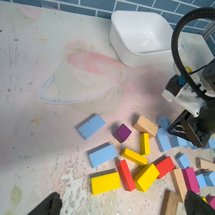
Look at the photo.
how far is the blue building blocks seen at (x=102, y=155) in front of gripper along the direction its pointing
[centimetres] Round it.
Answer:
approx. 16 centimetres
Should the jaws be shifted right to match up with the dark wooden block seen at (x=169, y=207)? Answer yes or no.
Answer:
yes
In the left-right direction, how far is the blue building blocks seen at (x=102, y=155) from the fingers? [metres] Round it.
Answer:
0.04 metres left
